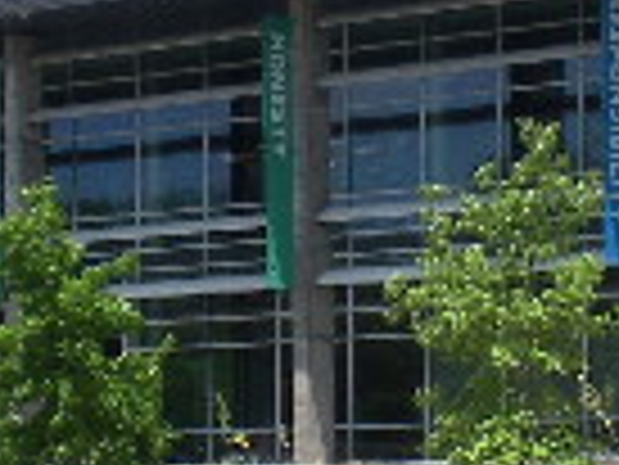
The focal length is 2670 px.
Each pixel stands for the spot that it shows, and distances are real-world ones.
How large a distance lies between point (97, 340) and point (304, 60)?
8.55 m

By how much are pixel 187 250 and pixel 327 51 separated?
559 centimetres

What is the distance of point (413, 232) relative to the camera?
50.2 meters

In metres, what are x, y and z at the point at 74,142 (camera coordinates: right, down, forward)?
(-5.01, -1.95, 57.96)

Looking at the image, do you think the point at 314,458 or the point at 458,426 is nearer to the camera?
the point at 458,426

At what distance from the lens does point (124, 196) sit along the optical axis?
187 ft

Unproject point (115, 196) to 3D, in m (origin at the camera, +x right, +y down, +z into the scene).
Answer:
(-4.08, -0.77, 57.09)

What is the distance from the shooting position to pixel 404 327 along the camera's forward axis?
5129 centimetres

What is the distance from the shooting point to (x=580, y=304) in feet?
123

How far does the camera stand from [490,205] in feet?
127

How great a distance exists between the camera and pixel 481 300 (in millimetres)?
37701

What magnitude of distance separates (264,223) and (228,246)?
179cm

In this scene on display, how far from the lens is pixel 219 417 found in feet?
181

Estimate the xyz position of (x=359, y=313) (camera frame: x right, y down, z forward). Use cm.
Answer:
(97, 158, 5205)

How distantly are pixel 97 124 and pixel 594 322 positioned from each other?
2156 cm

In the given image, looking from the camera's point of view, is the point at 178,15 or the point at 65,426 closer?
the point at 65,426

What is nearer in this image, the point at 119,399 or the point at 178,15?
the point at 119,399

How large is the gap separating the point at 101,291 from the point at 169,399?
440 inches

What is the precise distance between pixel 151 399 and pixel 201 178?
1037 cm

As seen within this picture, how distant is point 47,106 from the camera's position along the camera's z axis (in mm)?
58312

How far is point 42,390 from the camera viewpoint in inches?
1764
